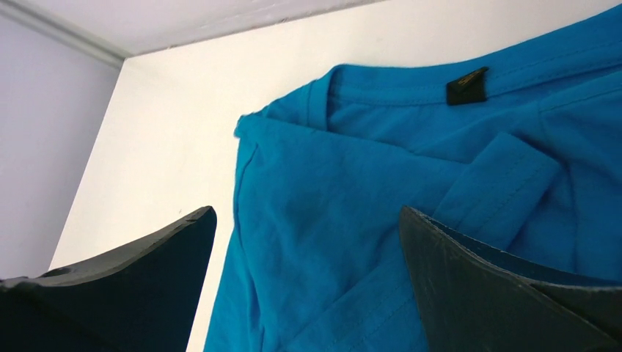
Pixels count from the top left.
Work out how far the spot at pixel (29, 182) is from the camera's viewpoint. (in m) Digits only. 0.515
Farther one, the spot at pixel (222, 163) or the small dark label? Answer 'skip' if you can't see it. spot at pixel (222, 163)
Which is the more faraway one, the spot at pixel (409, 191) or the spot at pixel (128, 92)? spot at pixel (128, 92)
